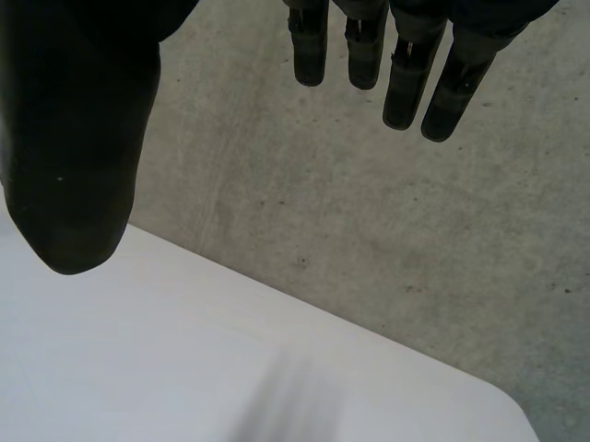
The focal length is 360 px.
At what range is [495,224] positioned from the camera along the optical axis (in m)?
0.607

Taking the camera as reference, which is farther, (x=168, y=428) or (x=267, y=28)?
(x=267, y=28)

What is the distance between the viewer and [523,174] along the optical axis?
0.584 meters

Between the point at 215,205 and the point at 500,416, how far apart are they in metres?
0.615

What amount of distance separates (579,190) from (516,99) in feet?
0.571

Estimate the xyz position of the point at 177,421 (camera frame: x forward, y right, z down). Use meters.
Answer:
(0.413, -0.131, 0.233)

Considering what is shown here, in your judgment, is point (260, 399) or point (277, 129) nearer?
point (260, 399)

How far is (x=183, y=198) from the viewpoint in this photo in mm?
738

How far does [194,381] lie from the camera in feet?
1.531

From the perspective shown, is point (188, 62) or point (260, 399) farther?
point (188, 62)

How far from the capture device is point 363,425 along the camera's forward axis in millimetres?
482

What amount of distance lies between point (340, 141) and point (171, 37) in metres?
0.380

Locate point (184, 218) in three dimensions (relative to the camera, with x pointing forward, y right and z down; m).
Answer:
(0.745, -0.219, 0.001)

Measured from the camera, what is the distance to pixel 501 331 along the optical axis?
0.635m

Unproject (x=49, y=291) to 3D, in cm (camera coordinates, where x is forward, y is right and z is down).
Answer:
(53.2, -35.9, 10.9)

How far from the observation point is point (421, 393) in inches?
22.70

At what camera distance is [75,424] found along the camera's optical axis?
14.88 inches

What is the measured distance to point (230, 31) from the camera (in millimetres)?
656

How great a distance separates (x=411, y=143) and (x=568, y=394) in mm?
516

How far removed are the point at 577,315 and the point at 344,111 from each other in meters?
0.521

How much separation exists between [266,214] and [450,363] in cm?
44.0
